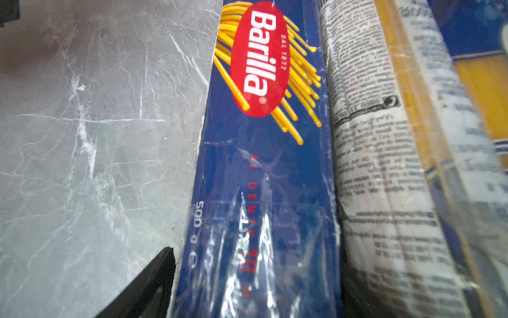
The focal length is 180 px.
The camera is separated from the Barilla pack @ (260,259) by 6.3 cm.
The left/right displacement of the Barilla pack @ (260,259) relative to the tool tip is 0.5 cm to the right.
